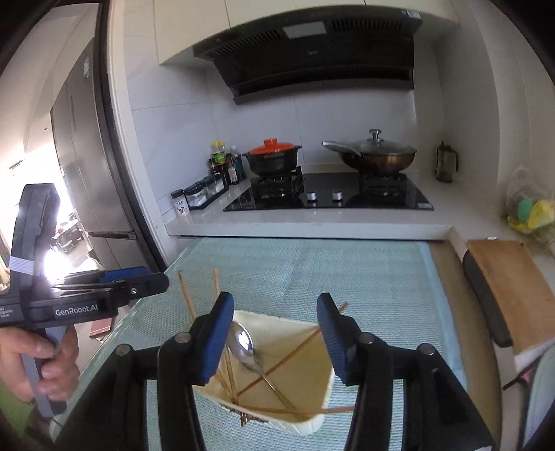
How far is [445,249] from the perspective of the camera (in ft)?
1.48

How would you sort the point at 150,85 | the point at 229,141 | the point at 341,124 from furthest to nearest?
1. the point at 229,141
2. the point at 341,124
3. the point at 150,85

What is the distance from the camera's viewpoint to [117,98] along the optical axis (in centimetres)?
47.3

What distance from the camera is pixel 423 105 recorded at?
67.7 centimetres

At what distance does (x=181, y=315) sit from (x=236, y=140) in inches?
38.28

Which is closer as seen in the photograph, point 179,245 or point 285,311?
point 285,311

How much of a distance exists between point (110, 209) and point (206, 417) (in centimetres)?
99.1

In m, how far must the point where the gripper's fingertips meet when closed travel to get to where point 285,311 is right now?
0.30

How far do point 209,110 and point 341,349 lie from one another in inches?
49.43

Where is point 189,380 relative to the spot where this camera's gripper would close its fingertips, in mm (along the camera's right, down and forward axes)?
(-28, 8, -75)

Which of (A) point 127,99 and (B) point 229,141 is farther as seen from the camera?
(B) point 229,141

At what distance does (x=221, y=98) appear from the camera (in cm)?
96.8

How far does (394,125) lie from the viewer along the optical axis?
0.80 m

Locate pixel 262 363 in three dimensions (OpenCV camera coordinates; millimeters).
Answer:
(-18, 184, 280)

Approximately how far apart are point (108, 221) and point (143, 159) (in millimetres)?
488

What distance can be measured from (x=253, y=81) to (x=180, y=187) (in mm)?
595

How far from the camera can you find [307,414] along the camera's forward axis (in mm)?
147

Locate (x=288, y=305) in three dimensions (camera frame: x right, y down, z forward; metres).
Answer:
(0.030, 0.134, 0.427)

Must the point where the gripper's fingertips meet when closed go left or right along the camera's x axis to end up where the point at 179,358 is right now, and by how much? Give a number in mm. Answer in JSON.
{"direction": "left", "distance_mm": 33}

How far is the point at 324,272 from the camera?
1.607 ft

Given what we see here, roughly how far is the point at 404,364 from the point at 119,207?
104.0 centimetres

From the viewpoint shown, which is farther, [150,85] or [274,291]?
[150,85]

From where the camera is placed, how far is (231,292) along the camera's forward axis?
487 millimetres

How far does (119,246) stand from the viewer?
945 mm

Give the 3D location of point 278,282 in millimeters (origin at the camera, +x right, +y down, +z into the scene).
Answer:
(9, 98, 492)

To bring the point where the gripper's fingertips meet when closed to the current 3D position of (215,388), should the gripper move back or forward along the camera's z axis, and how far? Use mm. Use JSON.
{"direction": "forward", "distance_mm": 113}

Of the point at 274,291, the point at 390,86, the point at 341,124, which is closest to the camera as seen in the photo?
the point at 274,291
